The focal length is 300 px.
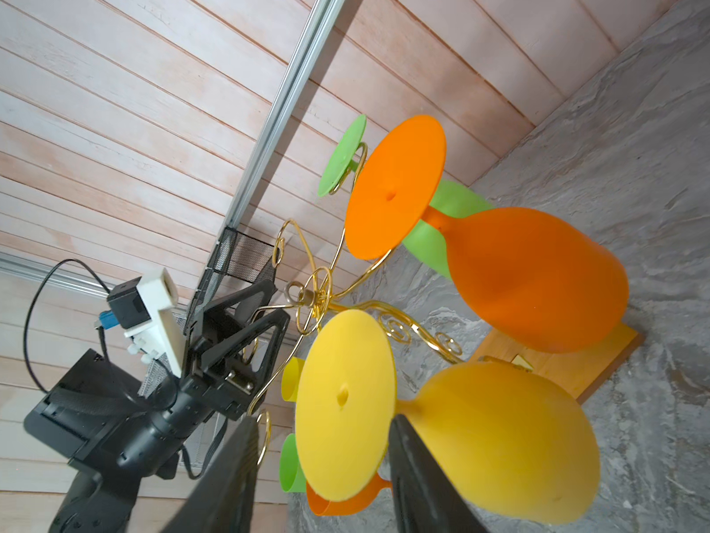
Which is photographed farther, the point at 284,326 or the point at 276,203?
the point at 276,203

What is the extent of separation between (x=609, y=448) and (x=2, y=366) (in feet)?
3.73

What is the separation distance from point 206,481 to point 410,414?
0.11 m

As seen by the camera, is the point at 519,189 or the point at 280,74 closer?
the point at 280,74

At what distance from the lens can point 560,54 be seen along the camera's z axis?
1.508ft

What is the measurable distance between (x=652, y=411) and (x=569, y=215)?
22.2 centimetres

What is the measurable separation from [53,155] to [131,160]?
6.04 inches

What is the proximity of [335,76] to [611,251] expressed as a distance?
0.43 meters

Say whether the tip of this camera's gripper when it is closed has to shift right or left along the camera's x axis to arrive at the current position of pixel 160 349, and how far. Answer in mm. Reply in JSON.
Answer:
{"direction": "left", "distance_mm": 169}

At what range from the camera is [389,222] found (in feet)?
0.55

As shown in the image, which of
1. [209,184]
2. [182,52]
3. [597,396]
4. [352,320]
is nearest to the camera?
[352,320]

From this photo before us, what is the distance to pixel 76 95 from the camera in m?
0.45

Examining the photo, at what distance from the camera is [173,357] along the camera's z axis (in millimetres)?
250

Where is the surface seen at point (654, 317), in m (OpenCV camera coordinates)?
(0.295, 0.047, 0.335)

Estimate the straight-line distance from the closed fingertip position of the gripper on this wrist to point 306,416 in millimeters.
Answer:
61

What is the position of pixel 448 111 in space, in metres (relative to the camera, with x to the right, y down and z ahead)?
(0.152, -0.242, 0.513)

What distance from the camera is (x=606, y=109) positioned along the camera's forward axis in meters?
0.43

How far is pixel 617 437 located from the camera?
0.33m

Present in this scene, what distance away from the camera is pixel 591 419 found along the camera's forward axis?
13.71 inches

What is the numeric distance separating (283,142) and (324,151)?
0.08m

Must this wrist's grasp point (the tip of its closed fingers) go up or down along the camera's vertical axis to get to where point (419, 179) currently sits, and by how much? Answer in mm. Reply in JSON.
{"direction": "up", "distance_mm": 91}

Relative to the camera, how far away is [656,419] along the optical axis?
312mm

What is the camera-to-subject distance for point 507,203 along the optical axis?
1.690 ft

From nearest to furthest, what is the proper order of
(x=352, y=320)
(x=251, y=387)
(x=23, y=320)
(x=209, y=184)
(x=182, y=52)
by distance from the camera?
(x=352, y=320), (x=251, y=387), (x=182, y=52), (x=209, y=184), (x=23, y=320)

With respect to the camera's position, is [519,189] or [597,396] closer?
[597,396]

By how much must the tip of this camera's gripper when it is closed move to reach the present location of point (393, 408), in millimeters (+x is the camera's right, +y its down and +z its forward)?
(25, -2, 14)

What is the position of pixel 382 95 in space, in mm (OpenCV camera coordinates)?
(41, -262, 489)
